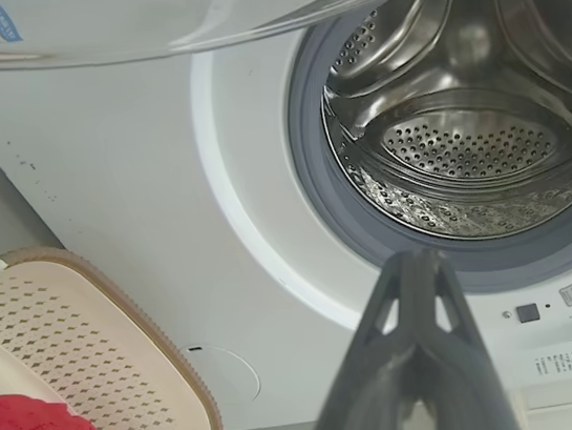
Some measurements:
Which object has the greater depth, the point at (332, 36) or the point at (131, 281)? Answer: The point at (131, 281)
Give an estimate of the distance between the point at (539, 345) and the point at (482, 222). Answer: 15 cm
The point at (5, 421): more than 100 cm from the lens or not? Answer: No
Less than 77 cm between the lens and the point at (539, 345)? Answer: Yes
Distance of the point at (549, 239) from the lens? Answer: 48 cm
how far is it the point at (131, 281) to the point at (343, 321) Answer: 24 cm
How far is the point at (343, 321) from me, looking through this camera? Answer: 58 cm
